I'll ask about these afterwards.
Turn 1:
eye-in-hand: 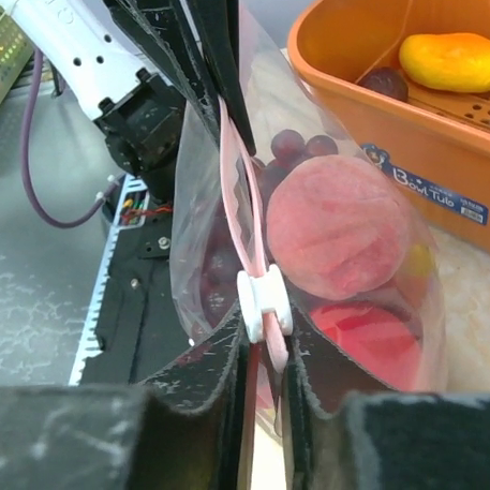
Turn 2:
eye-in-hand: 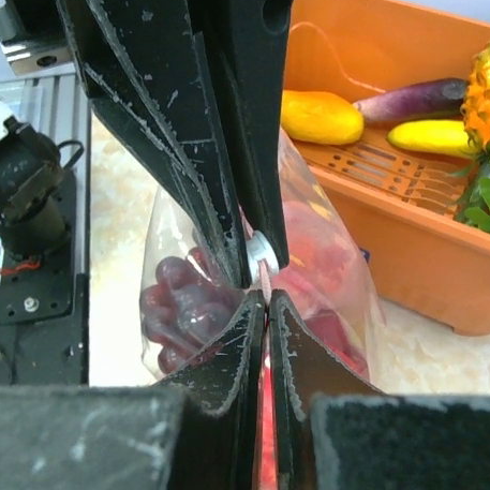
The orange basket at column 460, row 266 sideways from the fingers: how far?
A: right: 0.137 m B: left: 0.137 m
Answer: A: right: 0.137 m
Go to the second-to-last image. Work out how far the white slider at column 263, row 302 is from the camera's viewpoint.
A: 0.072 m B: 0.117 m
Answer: B: 0.117 m
